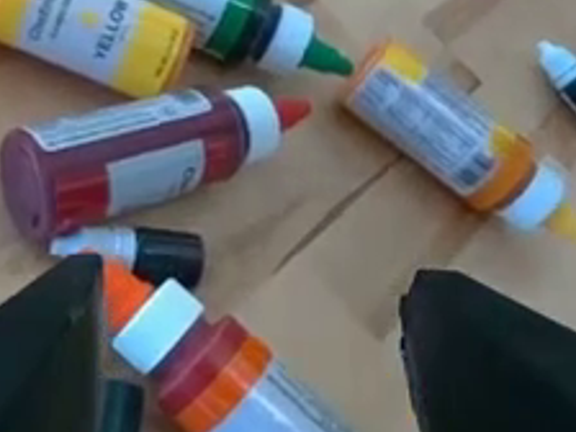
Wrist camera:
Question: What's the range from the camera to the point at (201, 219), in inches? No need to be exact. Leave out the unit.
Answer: 13

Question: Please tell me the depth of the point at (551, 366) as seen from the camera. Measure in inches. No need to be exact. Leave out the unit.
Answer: 3

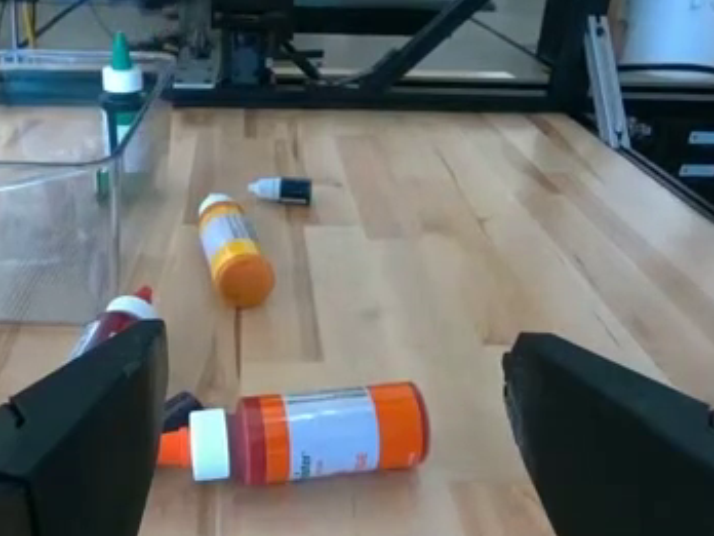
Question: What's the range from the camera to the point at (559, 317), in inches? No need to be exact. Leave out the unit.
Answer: 17

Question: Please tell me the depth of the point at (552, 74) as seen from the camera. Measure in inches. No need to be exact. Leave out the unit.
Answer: 31

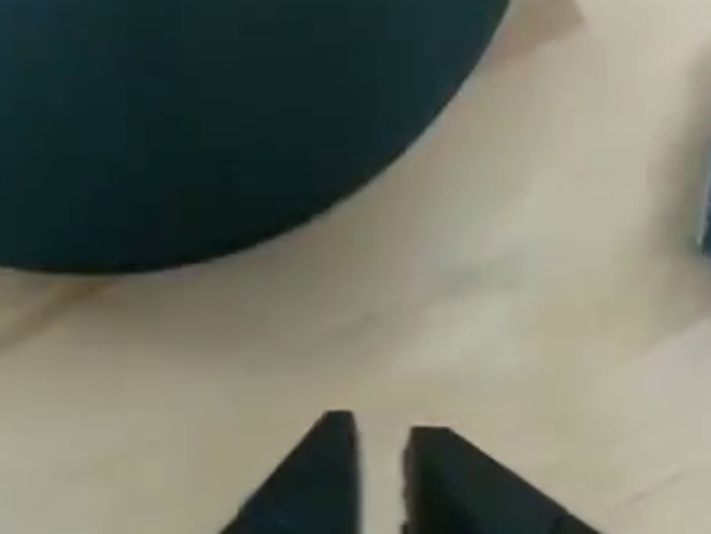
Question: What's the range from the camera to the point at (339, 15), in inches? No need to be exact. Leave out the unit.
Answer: 5

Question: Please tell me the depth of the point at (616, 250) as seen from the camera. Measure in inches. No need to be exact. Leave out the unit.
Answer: 6

